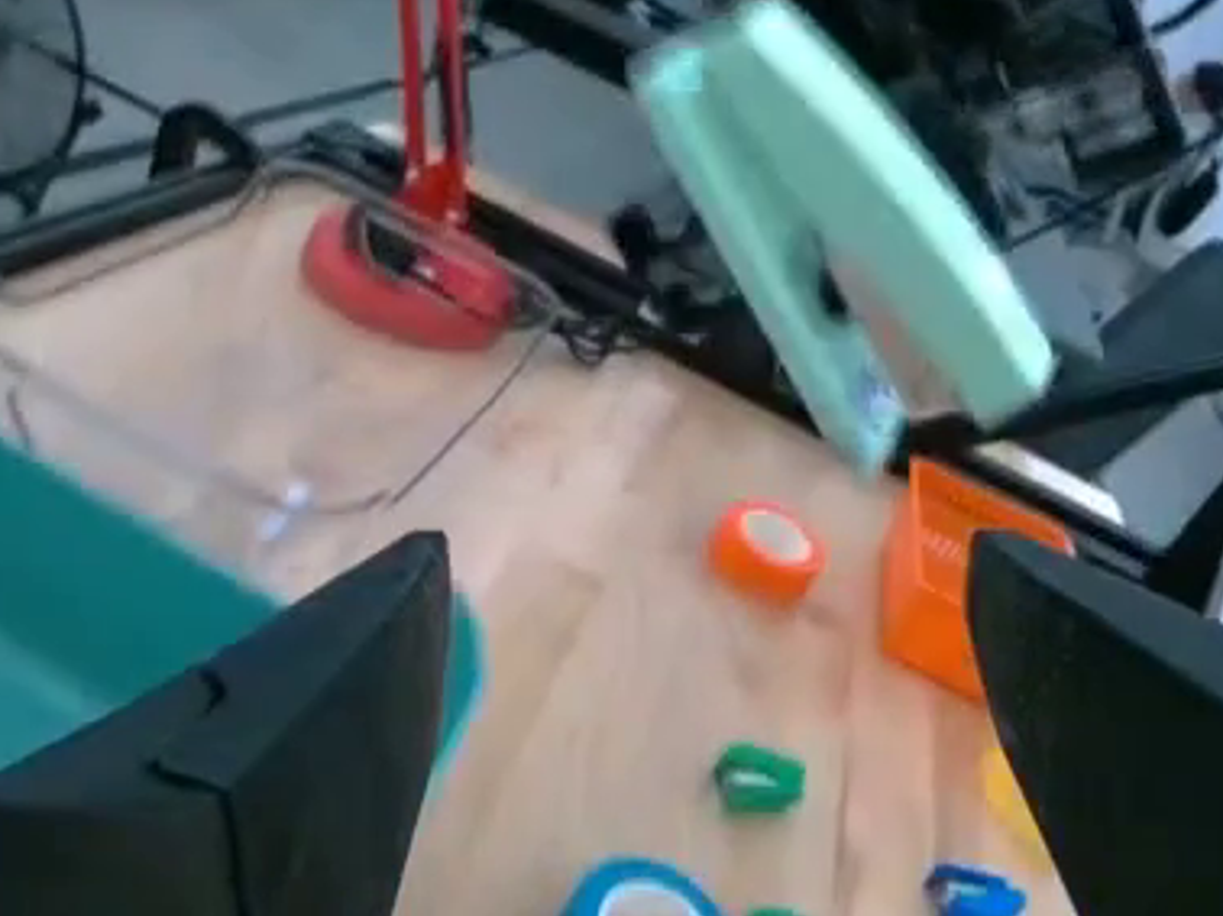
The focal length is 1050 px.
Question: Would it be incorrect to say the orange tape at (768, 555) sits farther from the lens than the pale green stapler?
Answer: No

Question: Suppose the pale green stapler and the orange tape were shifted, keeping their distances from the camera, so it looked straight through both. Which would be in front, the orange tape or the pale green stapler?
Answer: The pale green stapler

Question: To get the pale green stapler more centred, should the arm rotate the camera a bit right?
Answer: Yes

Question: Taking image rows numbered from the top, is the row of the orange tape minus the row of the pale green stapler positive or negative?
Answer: Positive

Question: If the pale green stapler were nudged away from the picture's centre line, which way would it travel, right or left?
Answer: Right

